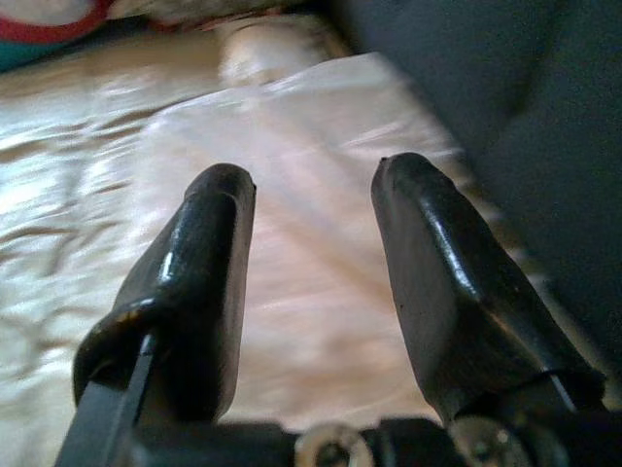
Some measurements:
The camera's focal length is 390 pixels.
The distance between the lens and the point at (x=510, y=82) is 12.2 in.
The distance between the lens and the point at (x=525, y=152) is 12.3 in.
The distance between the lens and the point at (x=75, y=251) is 20.7 in.
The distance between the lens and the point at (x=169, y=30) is 33.0 in.
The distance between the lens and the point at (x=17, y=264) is 20.3 in.
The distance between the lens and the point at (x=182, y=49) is 33.9 in.
